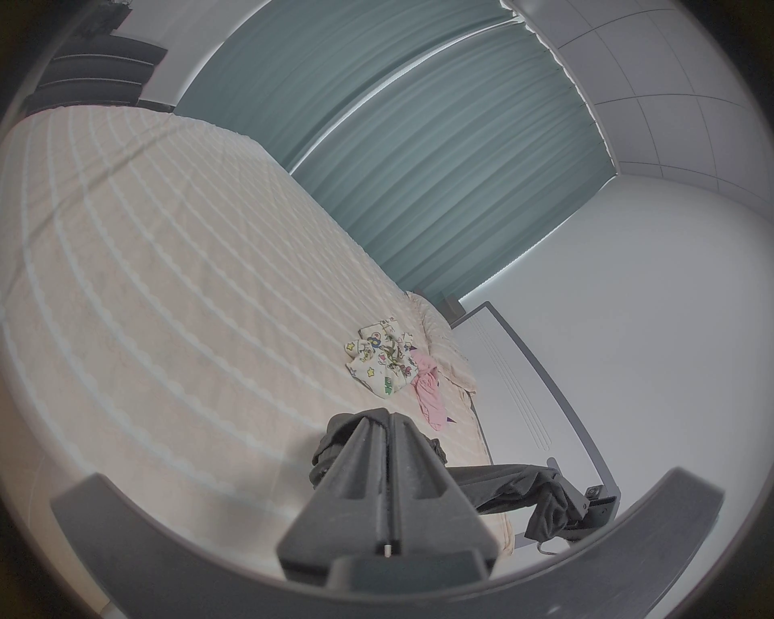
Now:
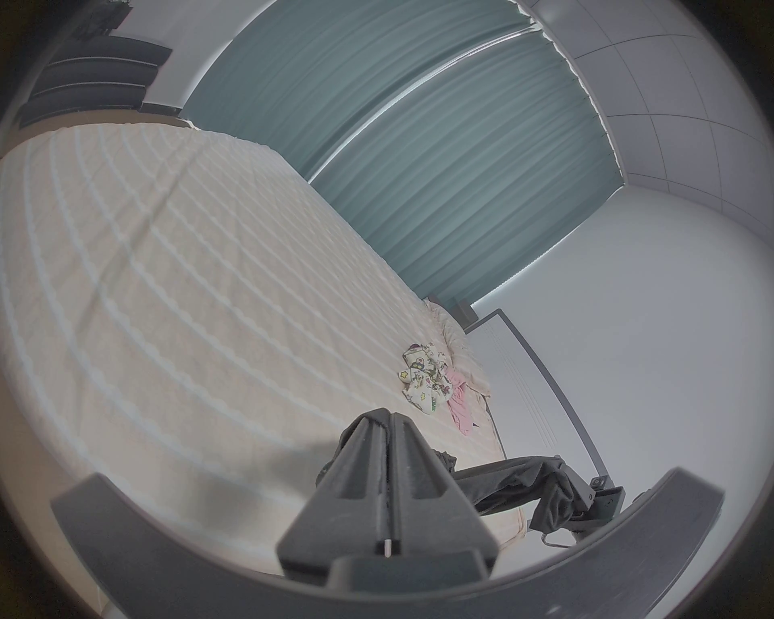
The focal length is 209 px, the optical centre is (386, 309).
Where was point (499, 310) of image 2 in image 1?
[487, 302]
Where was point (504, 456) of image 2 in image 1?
[490, 460]
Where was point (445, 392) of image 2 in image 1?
[406, 373]
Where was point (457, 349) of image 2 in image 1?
[436, 338]
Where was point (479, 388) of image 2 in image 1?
[462, 383]
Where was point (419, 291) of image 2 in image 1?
[403, 284]
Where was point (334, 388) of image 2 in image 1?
[243, 337]
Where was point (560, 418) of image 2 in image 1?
[554, 415]
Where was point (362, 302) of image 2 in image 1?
[317, 272]
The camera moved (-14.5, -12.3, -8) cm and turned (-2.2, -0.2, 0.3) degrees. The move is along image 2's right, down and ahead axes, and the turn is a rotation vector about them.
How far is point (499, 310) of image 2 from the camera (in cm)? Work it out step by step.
Match in image 1: (487, 302)
Lens distortion: too large to triangulate
Depth by eye: about 163.9 cm
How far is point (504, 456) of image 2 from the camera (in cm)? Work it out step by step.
Match in image 1: (490, 460)
Lens distortion: too large to triangulate
Depth by eye: about 88.7 cm
